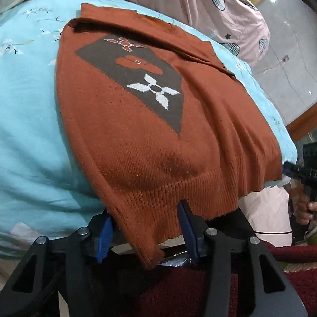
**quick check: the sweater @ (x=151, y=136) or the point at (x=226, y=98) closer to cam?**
The sweater @ (x=151, y=136)

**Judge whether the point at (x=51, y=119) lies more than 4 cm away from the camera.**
Yes

